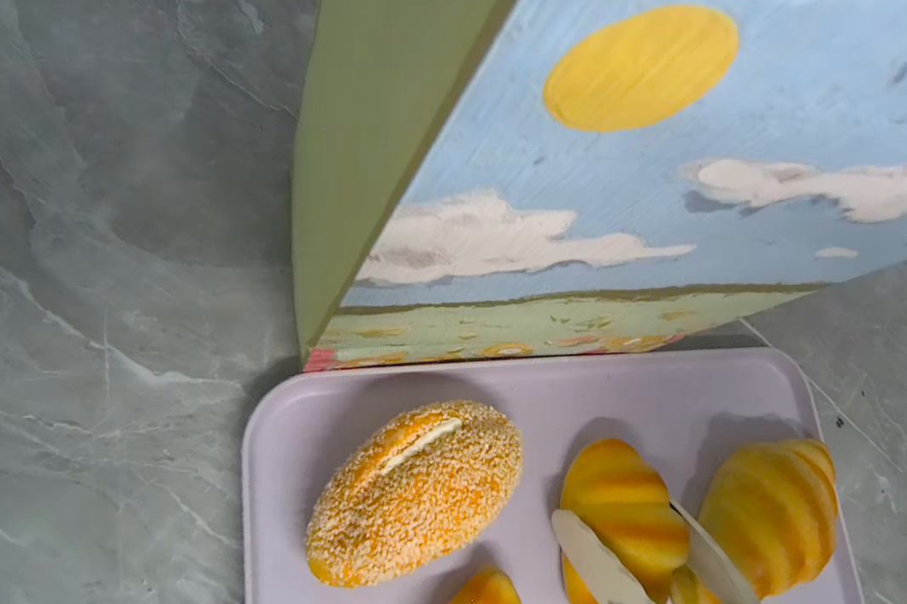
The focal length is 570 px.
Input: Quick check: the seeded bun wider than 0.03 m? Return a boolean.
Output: true
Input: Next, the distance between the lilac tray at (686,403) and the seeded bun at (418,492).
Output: 0.211 m
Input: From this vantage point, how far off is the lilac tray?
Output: 0.381 m
